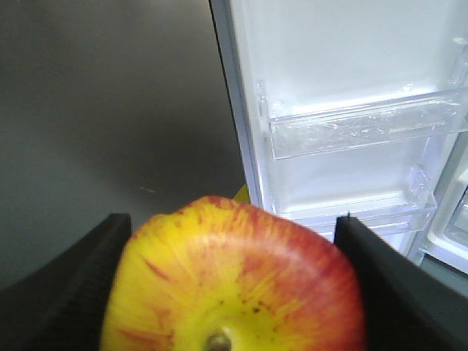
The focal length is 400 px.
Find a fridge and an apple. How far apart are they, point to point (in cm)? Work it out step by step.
Fridge: at (360, 86), depth ≈ 56.7 cm
Apple: at (218, 274), depth ≈ 9.0 cm
Gap in the image plane ≈ 21.1 cm
Depth gap = 56.7 − 9.0 = 47.7 cm
Total distance = √(gap in the image plane² + depth gap²) = √(21.1² + 47.7²) = 52.2 cm
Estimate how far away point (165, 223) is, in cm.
9.7
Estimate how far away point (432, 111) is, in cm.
51.6
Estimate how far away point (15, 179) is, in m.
1.531
